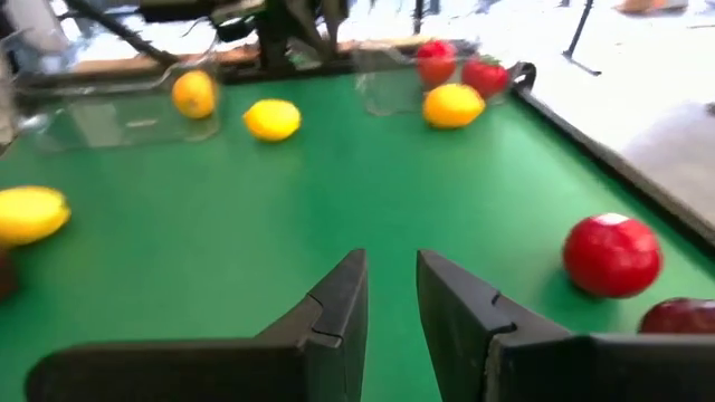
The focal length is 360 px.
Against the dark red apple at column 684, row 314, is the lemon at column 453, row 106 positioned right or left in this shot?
Left
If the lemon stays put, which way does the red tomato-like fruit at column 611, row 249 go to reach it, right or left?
Left
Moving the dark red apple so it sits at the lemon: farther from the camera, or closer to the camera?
Farther
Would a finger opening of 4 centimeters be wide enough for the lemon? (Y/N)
N
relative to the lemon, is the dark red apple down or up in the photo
Down
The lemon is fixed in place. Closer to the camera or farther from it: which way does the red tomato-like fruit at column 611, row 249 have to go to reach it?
Farther
